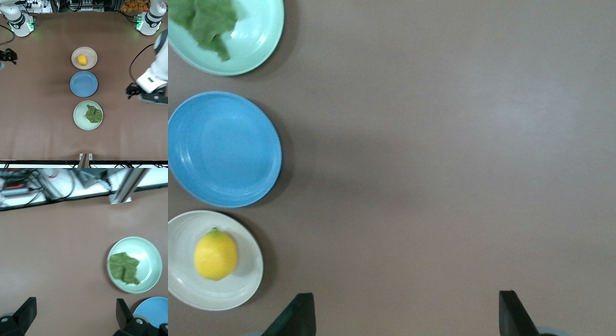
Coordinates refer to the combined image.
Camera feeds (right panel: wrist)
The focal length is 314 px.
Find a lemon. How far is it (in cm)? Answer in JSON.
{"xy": [215, 253], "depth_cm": 53.2}
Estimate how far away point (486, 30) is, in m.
0.507
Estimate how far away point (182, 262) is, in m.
0.584
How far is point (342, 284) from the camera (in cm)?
60.8
